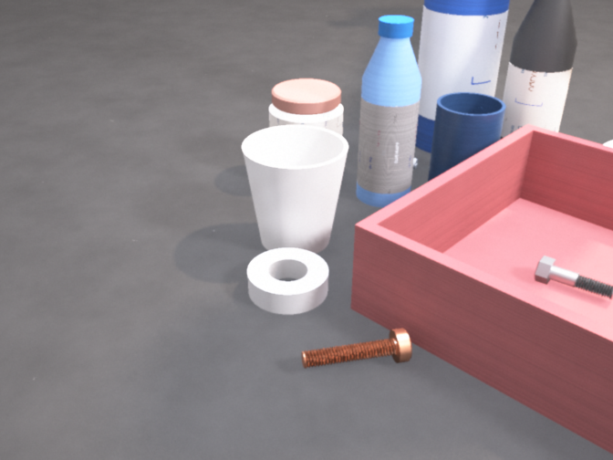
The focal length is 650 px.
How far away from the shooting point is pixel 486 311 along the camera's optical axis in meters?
0.407

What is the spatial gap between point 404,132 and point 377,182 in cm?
5.6

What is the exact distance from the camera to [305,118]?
623 mm

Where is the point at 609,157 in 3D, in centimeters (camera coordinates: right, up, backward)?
(26.5, 6.3, -57.0)

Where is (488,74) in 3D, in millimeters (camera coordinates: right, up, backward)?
(195, 166, -696)

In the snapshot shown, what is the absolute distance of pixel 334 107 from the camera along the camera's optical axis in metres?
0.632

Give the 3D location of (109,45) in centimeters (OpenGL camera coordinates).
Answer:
(-34.6, 32.5, -113.0)

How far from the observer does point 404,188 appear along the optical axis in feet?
2.069

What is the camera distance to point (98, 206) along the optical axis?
632 mm

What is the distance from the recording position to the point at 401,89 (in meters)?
0.574

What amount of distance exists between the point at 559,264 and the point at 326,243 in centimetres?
19.7

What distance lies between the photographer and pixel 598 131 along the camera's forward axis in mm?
801

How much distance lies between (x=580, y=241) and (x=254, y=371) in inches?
12.68

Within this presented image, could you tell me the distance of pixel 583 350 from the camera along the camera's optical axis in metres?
0.369

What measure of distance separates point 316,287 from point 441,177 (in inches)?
5.38

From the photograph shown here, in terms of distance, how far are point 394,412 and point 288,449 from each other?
72 mm

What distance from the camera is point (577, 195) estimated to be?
604 mm
